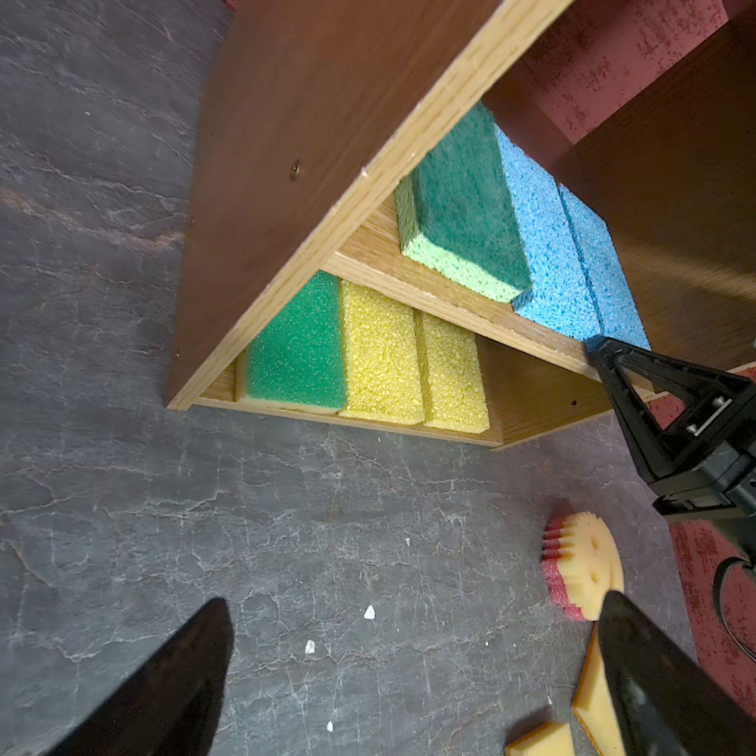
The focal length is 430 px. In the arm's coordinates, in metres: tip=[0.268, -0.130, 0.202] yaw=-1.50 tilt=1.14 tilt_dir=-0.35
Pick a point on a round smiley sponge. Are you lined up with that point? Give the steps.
Round smiley sponge: at (584, 566)
Spot straight below the gripper: (159, 630)
Error right in the image ≈ 0.375 m
Error up in the image ≈ 0.055 m
Image right, in the arm's axes = (cos(yaw), sin(yaw)) = (cos(-1.50), sin(-1.50)) = (0.071, -0.997)
Image up, in the arm's axes = (-sin(yaw), cos(yaw)) = (0.997, 0.071)
Move = error right × image right + error up × image up = 0.375 × (0.071, -0.997) + 0.055 × (0.997, 0.071) = (0.081, -0.370) m
Goal = tip + move = (0.268, -0.130) + (0.081, -0.370) = (0.349, -0.500) m
Distance to move = √(0.081² + (-0.370)²) = 0.379 m
Lined up (within 0.02 m)? 0.379 ≥ 0.02, so no
